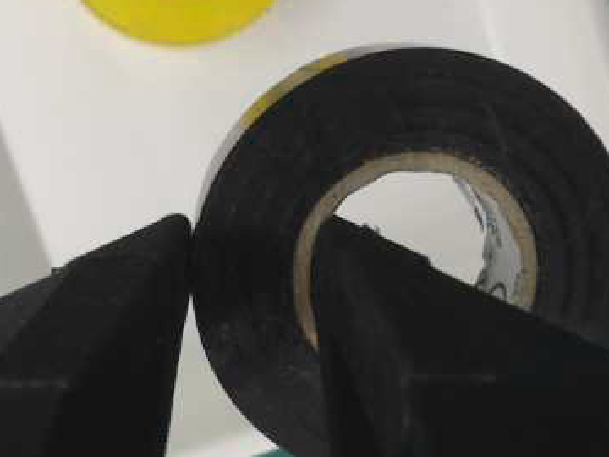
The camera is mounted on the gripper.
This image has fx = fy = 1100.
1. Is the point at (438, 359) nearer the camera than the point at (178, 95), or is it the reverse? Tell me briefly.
The point at (438, 359) is closest.
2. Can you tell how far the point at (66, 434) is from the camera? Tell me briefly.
It's about 9.1cm away.
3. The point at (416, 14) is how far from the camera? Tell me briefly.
35.0cm, roughly.
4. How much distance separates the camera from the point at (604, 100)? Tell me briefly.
It's 32.7cm away.
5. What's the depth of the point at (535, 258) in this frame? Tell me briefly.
Around 15.7cm.
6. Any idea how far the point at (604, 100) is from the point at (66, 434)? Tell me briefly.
About 26.5cm.
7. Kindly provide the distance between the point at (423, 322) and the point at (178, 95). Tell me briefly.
Close to 24.5cm.
